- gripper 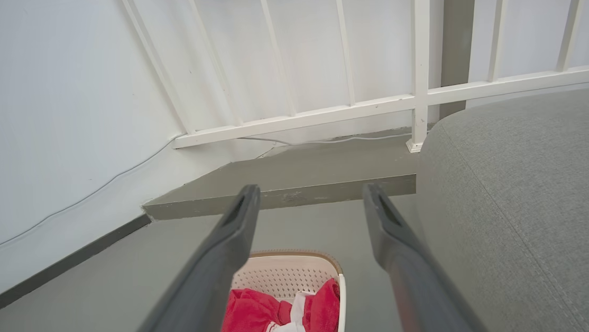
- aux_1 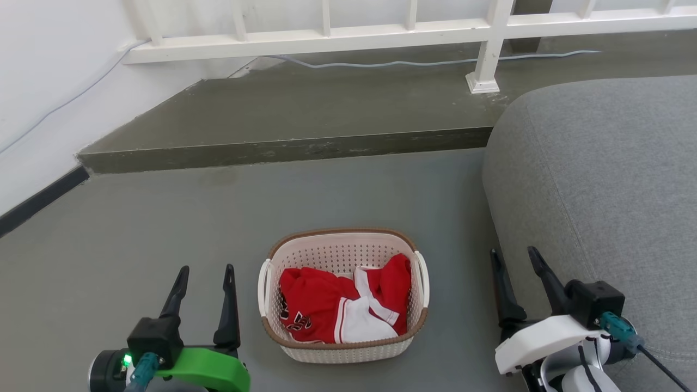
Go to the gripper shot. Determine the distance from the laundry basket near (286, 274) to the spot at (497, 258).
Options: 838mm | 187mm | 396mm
396mm
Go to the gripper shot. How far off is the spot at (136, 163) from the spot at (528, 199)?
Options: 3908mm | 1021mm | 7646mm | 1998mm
1021mm
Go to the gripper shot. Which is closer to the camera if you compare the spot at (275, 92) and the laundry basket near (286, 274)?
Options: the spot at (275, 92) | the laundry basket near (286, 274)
the laundry basket near (286, 274)
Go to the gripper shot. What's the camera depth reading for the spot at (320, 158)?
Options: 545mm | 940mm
940mm
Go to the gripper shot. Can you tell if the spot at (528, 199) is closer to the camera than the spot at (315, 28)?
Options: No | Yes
Yes
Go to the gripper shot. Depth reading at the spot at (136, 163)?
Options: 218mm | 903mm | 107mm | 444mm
903mm
